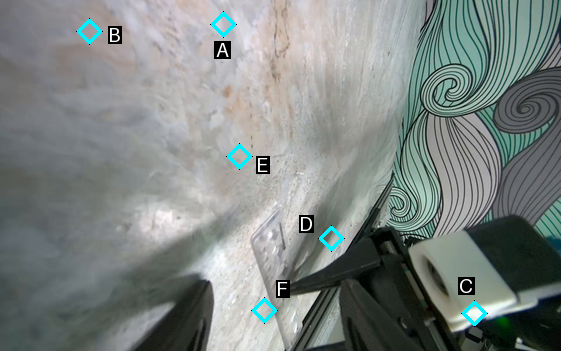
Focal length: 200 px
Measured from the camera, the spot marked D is 24.9 centimeters away.
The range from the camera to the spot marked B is 5.0 centimeters.
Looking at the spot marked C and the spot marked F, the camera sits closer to the spot marked C.
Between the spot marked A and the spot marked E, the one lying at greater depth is the spot marked E.
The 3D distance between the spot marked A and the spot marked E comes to 5.1 centimeters.
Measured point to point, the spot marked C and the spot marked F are 12.3 centimeters apart.
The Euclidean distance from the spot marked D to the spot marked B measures 25.3 centimeters.
